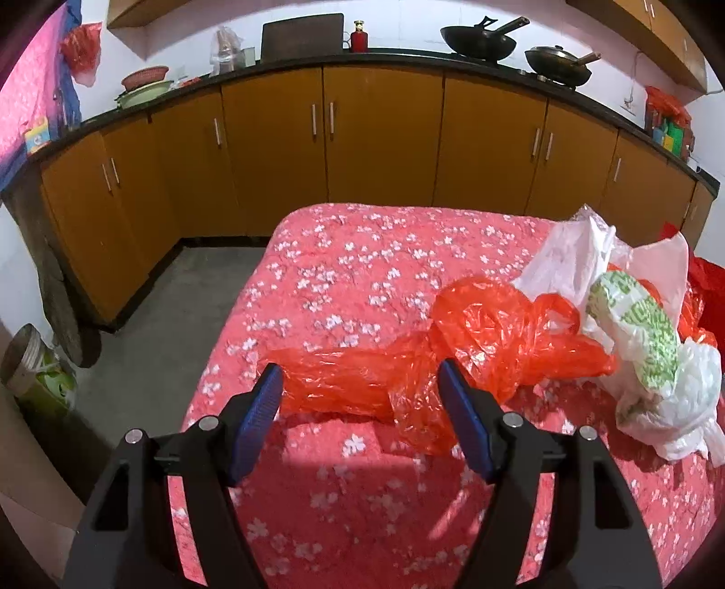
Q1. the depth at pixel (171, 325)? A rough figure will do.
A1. It's about 0.86 metres away.

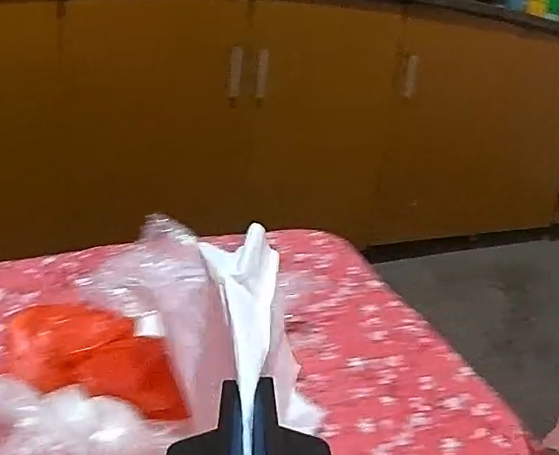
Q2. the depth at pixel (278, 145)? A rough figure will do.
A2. It's about 1.15 metres away.

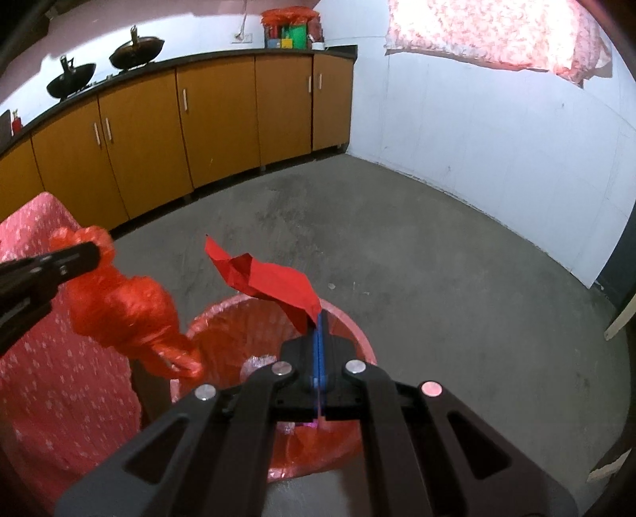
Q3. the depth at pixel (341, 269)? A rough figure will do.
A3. It's about 0.81 metres away.

